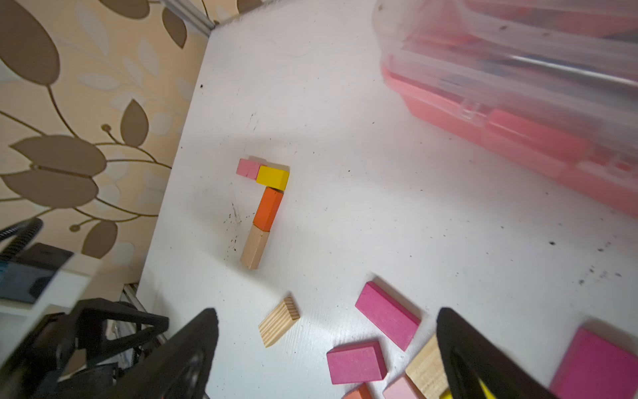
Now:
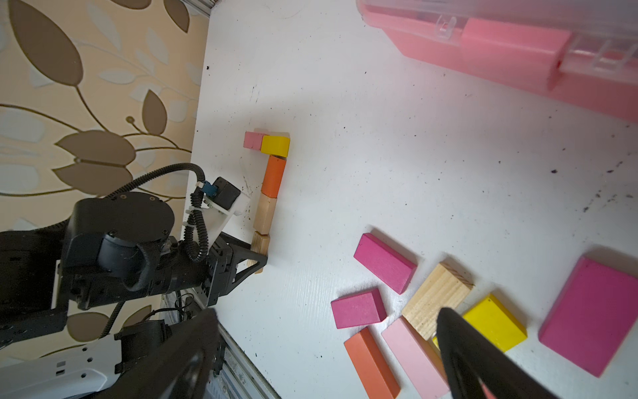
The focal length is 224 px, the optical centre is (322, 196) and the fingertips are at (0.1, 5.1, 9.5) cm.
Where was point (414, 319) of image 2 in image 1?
[419, 380]
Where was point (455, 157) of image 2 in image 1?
[461, 217]
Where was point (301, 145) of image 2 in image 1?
[301, 181]
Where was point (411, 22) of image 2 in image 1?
[436, 97]
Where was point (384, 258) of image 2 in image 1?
[387, 311]
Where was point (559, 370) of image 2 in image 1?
out of view
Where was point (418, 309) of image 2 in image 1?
[424, 369]
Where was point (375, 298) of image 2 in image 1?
[377, 352]
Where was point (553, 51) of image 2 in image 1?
[571, 153]
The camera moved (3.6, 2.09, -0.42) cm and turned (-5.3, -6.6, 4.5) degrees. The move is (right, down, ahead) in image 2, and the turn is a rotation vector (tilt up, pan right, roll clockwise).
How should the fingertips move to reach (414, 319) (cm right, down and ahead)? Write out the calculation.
Match in image 1: (419, 380)
Lens distortion: small
With the camera's turn undone = (419, 380) rotated by (5.3, 6.6, -4.5) degrees = (457, 348)
Shift in x = 457 − 414 = 43 px
Pixels from centre = 457 − 322 = 135 px
Depth = (focal length × move right − pixels from centre × move ahead) / shift = (224 × 3.6 − 135 × (-0.42)) / 43 = (806.4 − (-56.7)) / 43 = 863.1 / 43 = 20.1 cm
Right of the camera ≈ 8.2 cm
Down from the camera ≈ 10.3 cm
Offset = (right, down, depth) − fingertips = (8.2, 10.3, 20.1) − (0.1, 5.1, 9.5) = (8.1, 5.2, 10.6) cm
Between the fingers? no
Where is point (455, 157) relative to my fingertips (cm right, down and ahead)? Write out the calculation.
Match in image 1: (461, 217)
Lens distortion: small
With the camera's turn undone = (461, 217) rotated by (5.3, 6.6, -4.5) degrees = (500, 184)
Shift in x = 500 − 455 = 45 px
Pixels from centre = 500 − 322 = 178 px
Depth = (focal length × move right − pixels from centre × move ahead) / shift = (224 × 3.6 − 178 × (-0.42)) / 45 = (806.4 − (-74.76)) / 45 = 881.16 / 45 = 19.6 cm
Right of the camera ≈ 11.7 cm
Down from the camera ≈ -3.2 cm
Offset = (right, down, depth) − fingertips = (11.7, -3.2, 19.6) − (0.1, 5.1, 9.5) = (11.6, -8.3, 10.1) cm
Between the fingers? no
